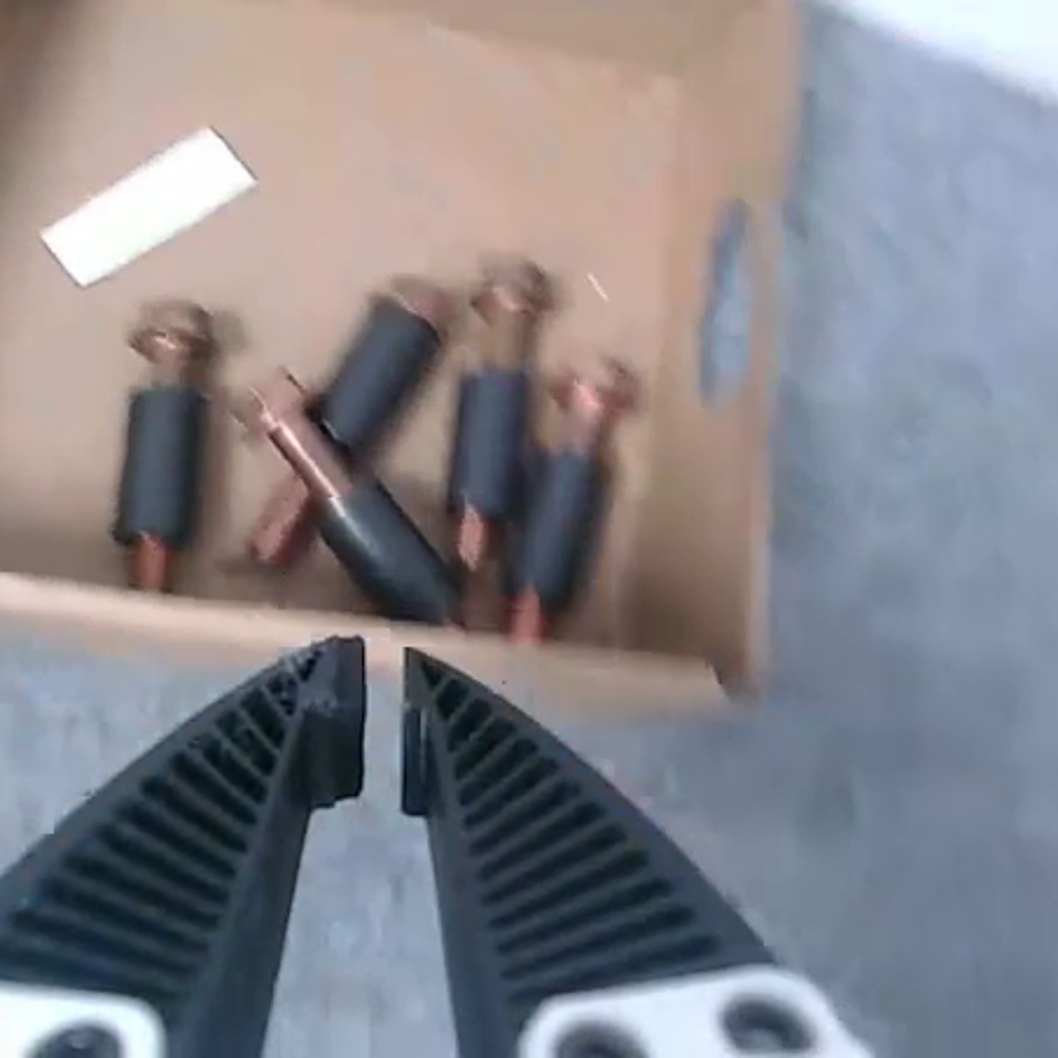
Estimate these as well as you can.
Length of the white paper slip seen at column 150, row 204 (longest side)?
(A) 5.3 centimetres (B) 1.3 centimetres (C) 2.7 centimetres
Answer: (A) 5.3 centimetres
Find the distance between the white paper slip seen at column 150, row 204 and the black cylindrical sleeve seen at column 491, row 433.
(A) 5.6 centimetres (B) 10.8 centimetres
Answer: (B) 10.8 centimetres
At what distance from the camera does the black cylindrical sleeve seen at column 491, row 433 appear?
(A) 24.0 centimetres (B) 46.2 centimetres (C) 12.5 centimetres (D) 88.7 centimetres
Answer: (A) 24.0 centimetres
